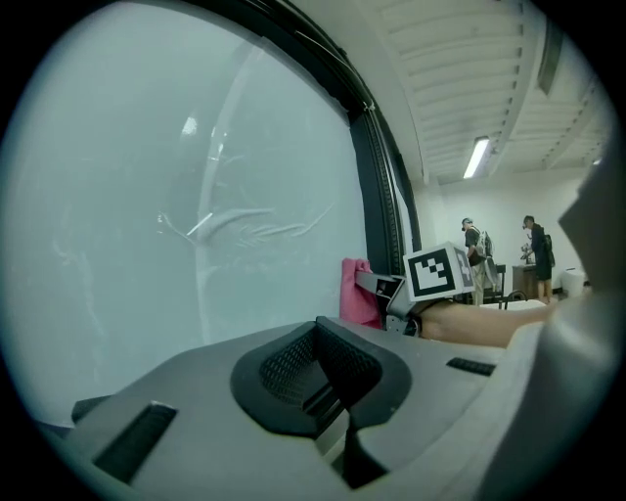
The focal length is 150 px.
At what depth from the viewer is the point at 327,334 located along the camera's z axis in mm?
89

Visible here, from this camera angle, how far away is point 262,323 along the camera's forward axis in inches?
6.22

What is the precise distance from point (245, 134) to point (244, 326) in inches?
9.41

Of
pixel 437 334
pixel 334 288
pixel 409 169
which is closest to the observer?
pixel 437 334

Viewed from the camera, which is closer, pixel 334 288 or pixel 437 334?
pixel 437 334

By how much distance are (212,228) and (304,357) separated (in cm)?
13.9

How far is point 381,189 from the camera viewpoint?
39.5 centimetres

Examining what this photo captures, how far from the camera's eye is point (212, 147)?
12.6cm

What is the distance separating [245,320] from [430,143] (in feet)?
9.41

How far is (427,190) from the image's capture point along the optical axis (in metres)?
2.50

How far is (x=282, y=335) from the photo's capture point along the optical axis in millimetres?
83

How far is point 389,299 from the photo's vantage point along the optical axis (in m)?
0.22

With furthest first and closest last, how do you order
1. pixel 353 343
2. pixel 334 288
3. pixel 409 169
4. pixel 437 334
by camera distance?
pixel 409 169, pixel 334 288, pixel 437 334, pixel 353 343

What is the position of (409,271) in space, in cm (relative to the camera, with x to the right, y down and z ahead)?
(12.6, 3.1, 17.7)

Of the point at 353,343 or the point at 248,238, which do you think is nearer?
the point at 353,343

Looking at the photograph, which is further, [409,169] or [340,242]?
[409,169]

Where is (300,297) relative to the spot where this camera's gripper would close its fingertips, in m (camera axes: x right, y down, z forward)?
(-0.029, 0.020, 0.100)

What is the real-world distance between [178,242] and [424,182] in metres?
3.63

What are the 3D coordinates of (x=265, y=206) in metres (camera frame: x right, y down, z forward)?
(-0.063, -0.053, 0.179)

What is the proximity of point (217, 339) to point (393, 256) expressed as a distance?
0.41 meters

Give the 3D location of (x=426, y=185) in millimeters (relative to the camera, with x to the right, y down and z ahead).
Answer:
(2337, -1318, 2517)

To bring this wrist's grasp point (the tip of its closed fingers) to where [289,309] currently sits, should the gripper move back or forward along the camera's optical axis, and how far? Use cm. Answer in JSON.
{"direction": "forward", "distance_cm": 8.1}

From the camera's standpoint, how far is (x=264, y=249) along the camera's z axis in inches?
6.81

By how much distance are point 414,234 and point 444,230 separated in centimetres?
126.9

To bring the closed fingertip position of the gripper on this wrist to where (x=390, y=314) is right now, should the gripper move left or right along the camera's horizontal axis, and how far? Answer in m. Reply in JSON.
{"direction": "right", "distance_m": 0.105}

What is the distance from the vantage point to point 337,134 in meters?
0.37

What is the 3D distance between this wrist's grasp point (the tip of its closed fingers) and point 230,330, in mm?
102
